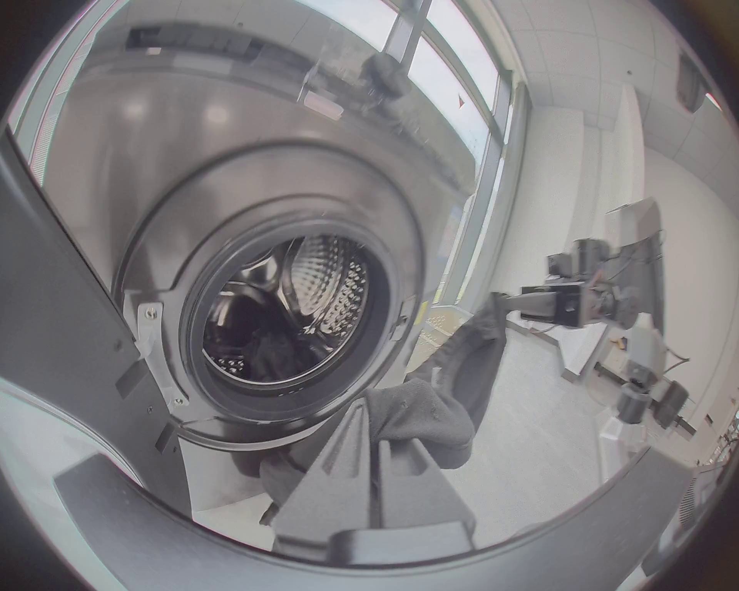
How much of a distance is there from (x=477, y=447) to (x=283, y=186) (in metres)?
0.96

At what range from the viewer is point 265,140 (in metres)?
0.13

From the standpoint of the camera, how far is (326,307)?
2.093 feet

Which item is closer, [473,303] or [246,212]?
[246,212]

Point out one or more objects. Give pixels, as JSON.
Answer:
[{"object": "cloth", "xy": [418, 416]}]

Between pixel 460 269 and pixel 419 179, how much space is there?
1.89 meters

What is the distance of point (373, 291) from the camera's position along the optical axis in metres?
0.37

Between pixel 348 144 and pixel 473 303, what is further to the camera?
pixel 473 303

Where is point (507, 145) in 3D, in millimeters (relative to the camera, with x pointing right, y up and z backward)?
(1469, 1595, -1536)

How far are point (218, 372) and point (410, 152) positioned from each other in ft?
1.33

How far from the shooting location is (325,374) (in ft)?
1.28

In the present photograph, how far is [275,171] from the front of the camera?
0.15 meters

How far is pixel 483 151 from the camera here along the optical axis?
1.50m

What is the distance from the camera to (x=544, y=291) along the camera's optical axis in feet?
0.68

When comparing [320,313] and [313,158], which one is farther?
[320,313]

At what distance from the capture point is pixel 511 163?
5.163ft

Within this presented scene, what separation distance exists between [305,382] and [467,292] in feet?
6.70

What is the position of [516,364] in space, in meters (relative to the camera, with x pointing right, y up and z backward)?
(1.158, -0.546, -1.302)
